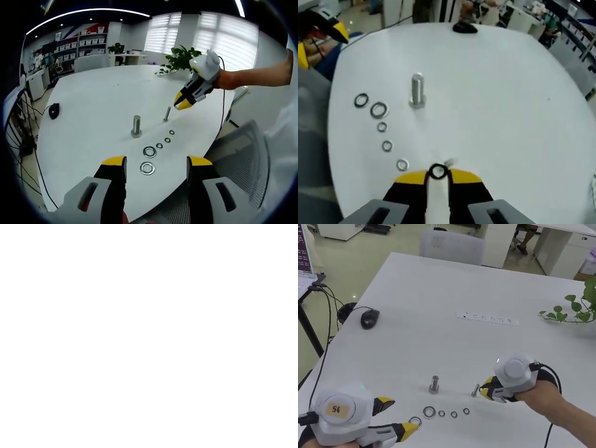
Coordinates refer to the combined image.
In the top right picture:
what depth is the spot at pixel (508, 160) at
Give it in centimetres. 21.6
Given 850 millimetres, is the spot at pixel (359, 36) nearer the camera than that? Yep.
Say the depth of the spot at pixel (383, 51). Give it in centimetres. 31.6
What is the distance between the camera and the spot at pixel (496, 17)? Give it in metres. 1.632
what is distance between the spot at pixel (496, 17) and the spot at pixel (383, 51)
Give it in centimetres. 213.8
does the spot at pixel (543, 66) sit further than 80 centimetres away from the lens Nope.
